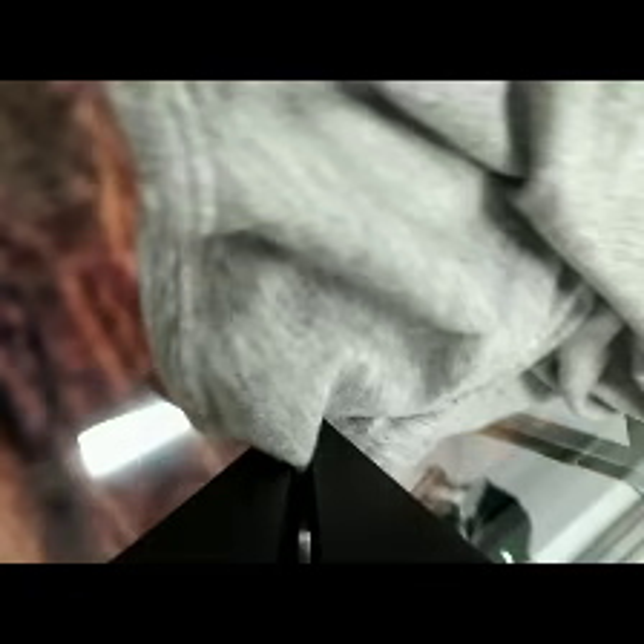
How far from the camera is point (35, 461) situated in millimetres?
137

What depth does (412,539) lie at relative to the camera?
0.382ft

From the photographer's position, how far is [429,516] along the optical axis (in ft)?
0.41

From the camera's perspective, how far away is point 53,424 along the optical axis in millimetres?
142

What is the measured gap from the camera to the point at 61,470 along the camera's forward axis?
143 mm

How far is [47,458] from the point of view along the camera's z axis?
140 millimetres

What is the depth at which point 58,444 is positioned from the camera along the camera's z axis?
144 mm

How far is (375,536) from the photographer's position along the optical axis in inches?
4.64
